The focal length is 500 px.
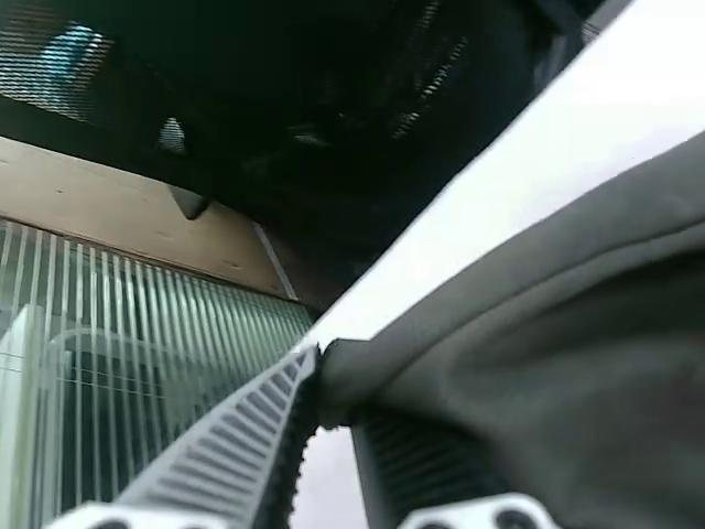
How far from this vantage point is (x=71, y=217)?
0.738m

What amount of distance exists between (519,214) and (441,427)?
7.84 inches

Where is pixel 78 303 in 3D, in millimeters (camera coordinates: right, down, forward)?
(-385, 53, 700)

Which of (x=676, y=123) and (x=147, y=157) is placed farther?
(x=147, y=157)

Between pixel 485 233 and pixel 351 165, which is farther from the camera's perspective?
pixel 351 165

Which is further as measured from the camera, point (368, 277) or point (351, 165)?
point (351, 165)

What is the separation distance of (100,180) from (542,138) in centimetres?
75.6

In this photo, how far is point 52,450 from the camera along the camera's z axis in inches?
22.56

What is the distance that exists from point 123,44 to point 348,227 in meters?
0.314

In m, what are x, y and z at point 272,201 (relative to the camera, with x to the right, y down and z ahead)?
(-0.092, -0.073, 0.565)

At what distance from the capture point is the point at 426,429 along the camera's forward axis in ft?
0.333

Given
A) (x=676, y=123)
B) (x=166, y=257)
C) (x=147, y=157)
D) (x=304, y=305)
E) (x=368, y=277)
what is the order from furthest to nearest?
(x=304, y=305) > (x=166, y=257) > (x=147, y=157) > (x=368, y=277) > (x=676, y=123)

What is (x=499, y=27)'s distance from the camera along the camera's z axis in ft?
1.891

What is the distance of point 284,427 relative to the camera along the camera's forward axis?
0.329 feet

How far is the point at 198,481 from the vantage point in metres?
0.084

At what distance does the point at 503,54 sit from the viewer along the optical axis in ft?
1.944

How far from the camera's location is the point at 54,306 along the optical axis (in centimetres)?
67.1

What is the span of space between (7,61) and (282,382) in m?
0.374

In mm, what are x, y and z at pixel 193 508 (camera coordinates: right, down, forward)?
(-25, 38, 78)

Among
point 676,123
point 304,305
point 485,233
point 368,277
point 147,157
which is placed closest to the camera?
point 676,123

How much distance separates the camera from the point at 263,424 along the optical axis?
3.91 inches

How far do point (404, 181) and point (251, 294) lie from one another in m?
0.450

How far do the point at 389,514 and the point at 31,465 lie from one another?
0.617 m
